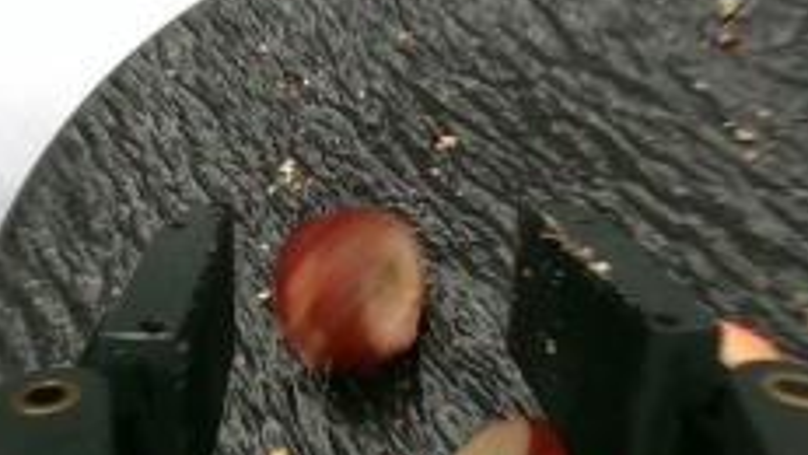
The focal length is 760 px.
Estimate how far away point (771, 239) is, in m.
0.141
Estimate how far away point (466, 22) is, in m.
0.189
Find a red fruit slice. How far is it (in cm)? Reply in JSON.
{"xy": [351, 288], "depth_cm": 13.8}
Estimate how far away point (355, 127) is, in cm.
18.4
